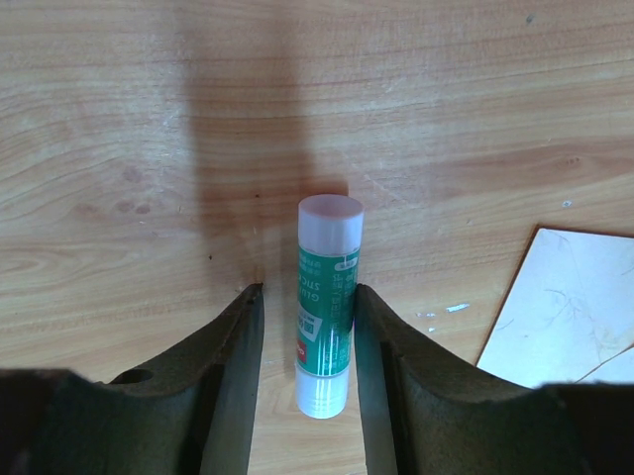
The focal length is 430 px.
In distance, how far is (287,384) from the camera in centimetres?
17.4

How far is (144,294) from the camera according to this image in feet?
0.480

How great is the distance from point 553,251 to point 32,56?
6.94 inches

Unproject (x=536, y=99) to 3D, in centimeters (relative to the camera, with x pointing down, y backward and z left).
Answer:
(-4.3, -13.2, -6.8)

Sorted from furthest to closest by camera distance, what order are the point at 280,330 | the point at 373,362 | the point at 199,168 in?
the point at 280,330 > the point at 199,168 > the point at 373,362

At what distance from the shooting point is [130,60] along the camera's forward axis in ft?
0.370

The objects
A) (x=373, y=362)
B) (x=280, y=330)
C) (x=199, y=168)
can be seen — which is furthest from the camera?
(x=280, y=330)

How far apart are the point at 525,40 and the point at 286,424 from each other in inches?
6.61

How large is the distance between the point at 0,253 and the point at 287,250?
91mm

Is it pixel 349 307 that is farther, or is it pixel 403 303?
pixel 403 303

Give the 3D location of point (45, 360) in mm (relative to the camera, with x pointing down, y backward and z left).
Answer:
(45, -153, 99)

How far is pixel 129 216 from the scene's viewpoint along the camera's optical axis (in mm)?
133

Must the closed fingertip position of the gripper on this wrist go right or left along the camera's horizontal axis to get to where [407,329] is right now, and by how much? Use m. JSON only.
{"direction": "right", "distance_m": 0.025}

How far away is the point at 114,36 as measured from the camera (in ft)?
0.360

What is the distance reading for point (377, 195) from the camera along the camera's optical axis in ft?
0.461

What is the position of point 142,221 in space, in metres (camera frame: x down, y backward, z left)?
(-0.005, -0.134, 0.055)

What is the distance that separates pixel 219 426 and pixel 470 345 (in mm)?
132

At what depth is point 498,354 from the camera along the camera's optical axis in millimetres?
179

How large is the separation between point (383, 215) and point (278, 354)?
69mm

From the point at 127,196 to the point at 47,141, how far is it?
0.026 meters

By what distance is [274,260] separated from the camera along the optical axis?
0.481ft

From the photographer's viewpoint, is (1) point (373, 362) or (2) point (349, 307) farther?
(2) point (349, 307)

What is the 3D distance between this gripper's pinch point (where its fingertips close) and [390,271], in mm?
31

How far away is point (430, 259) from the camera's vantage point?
6.09 inches

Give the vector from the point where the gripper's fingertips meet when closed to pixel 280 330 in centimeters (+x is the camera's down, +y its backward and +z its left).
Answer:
(1.6, -1.2, 1.1)

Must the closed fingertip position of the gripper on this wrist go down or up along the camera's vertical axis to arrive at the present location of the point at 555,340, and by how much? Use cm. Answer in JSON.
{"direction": "down", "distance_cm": 2.5}

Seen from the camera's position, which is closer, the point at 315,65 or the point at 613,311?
the point at 315,65
